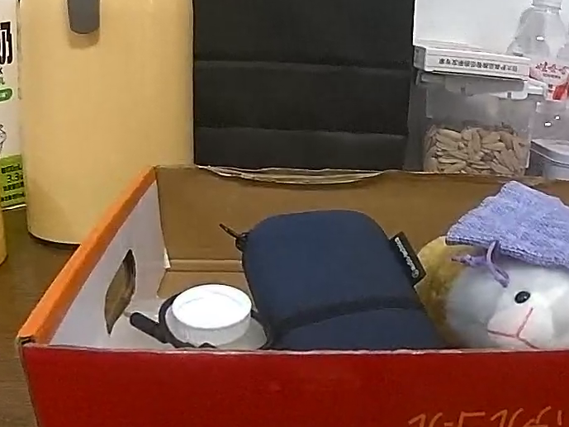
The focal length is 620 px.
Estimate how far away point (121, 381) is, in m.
0.167
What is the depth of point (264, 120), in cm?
54.0
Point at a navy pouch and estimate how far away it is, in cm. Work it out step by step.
Pixel: (328, 277)
Endpoints: (247, 282), (411, 279)
Size in pixels = √((411 - 247)² + (282 - 279)²) = 164 px
Real size ≈ 7.0 cm
Distance = focal length · real size / size in pixels = 620 · 7.0 / 164 = 26.5 cm
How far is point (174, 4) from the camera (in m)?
0.396
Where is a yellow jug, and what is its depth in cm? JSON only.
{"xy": [107, 2], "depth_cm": 35.7}
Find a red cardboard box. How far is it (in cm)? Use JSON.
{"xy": [135, 415], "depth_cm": 17.3}
